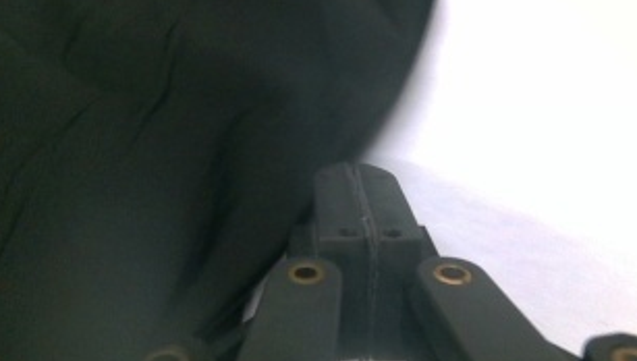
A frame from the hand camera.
### How far apart are the shorts at (131,129) and point (227,306) in real space, point to point?
around 7 centimeters

### What depth does the camera see the shorts at (131,129) at?
around 14 centimeters

### Find the difference in distance from the camera, point (13,106) versus point (393,167).
around 3 centimeters

### Does point (623,90) sit beyond the 26 centimeters mark from the camera? Answer yes or no.
no

### I need to know which is nearer the camera, point (239,115) or point (200,324).
point (200,324)

### From point (200,324), how far is point (239,115)?
around 6 centimeters

### What distance is point (569,181) from the camera at?
around 13 centimeters

